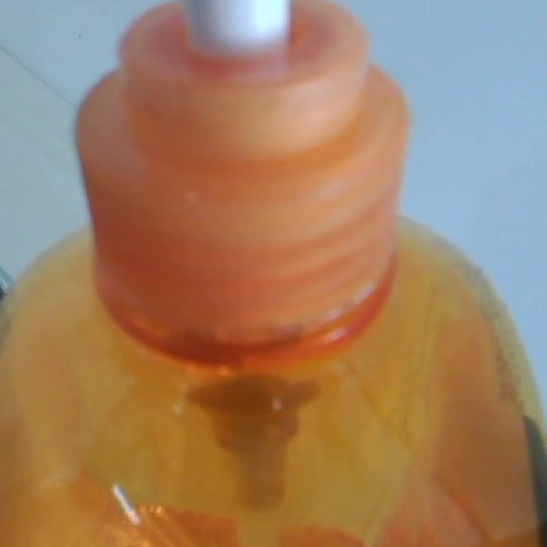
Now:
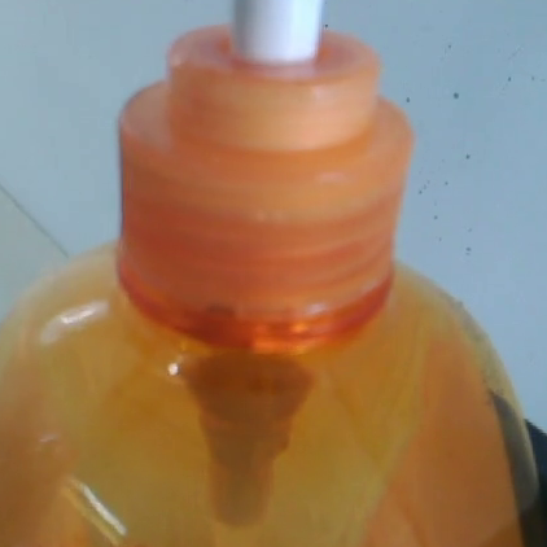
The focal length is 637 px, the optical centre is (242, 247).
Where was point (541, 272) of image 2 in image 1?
out of view
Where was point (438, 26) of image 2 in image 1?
out of view
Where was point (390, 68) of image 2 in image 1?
out of view
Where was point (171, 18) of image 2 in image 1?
out of view
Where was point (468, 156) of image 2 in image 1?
out of view
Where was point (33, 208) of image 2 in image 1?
out of view
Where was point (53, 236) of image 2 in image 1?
out of view
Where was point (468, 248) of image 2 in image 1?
out of view
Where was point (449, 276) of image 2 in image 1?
out of view
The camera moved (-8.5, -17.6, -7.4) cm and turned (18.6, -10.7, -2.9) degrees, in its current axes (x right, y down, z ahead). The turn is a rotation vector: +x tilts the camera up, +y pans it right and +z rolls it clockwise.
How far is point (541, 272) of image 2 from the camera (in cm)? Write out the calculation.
Match in image 1: out of view, so can't triangulate
Depth by eye ≈ 40.9 cm
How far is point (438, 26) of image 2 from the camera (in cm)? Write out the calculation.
Match in image 1: out of view, so can't triangulate
Depth by eye ≈ 42.6 cm
